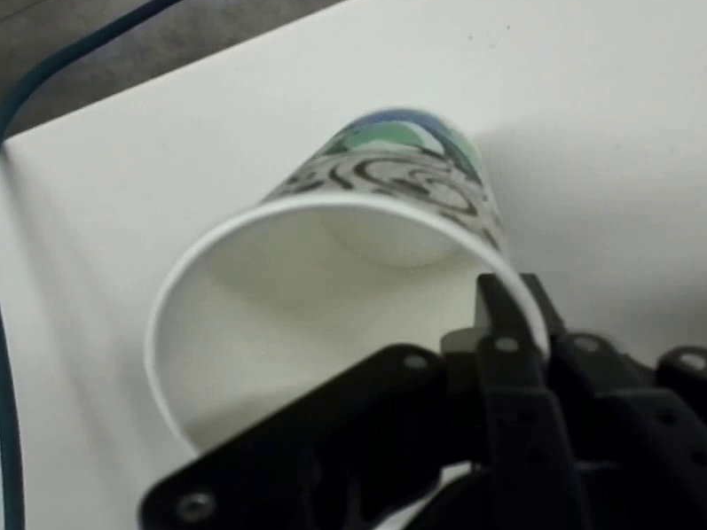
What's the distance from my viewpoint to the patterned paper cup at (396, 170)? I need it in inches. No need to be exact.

about 6 inches

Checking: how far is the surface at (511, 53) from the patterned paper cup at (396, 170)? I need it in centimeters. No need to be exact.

about 13 centimeters

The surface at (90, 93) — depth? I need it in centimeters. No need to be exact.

about 142 centimeters

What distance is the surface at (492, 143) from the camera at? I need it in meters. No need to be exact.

about 0.27 meters

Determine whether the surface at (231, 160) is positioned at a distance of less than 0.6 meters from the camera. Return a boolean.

true

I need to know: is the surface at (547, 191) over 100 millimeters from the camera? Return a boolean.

true

